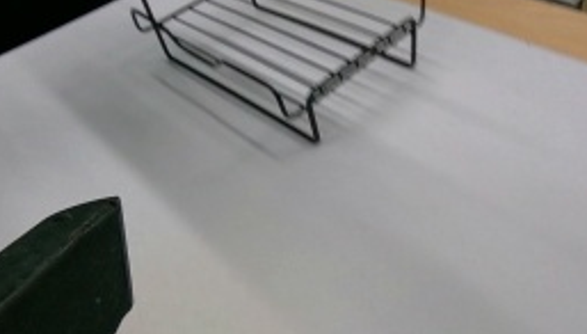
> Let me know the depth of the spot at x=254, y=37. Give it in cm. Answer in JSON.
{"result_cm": 46.3}
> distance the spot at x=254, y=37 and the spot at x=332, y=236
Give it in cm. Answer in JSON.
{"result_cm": 24.4}
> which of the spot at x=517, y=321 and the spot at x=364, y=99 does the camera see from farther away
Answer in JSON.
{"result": "spot at x=364, y=99"}
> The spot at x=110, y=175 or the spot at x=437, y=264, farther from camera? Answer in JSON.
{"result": "spot at x=110, y=175"}
